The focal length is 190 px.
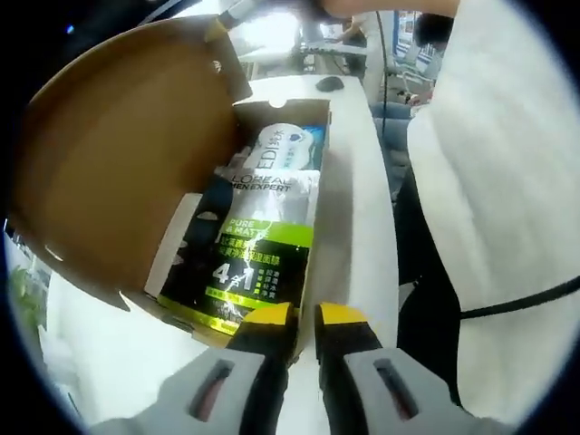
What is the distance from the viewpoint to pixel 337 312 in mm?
99

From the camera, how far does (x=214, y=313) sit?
121mm

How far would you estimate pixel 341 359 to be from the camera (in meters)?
0.060

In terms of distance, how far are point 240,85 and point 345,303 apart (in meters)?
0.327

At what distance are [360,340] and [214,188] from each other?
0.184 metres

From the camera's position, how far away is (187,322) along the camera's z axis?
4.50 inches

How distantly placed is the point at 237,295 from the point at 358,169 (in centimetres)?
24.4

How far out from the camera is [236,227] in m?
0.158

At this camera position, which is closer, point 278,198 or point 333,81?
point 278,198

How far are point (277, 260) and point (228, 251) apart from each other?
4.2 cm

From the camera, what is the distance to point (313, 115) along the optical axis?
241mm

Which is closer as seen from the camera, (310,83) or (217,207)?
(217,207)

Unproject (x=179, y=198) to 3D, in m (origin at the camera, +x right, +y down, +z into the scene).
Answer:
(-0.130, -0.024, 0.178)

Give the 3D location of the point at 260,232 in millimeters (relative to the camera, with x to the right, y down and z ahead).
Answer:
(-32, 9, 155)

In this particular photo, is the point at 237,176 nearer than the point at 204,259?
No

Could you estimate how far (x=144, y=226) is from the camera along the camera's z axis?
0.134 metres

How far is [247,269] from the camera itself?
5.46 inches
